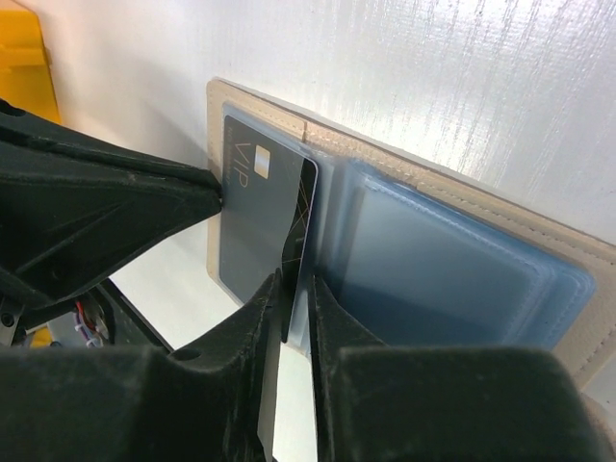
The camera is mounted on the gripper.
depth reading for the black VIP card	5.6 inches
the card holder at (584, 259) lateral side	right
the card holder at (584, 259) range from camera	3.4 inches
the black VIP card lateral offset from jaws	0.4 inches left
